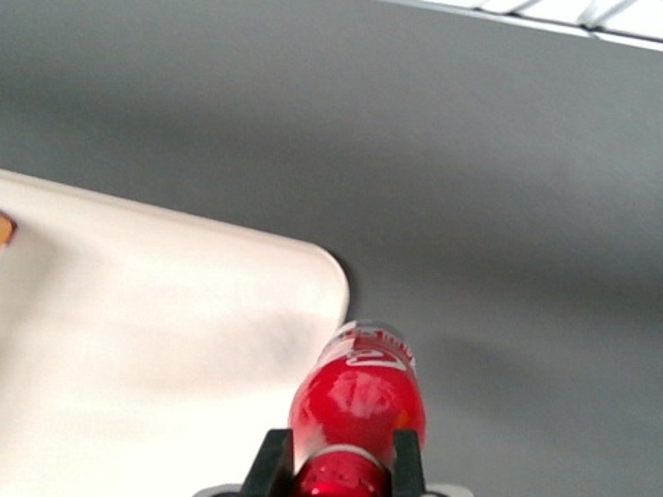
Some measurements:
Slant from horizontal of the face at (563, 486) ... 0°
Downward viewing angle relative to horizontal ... 85°
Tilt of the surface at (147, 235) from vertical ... 89°
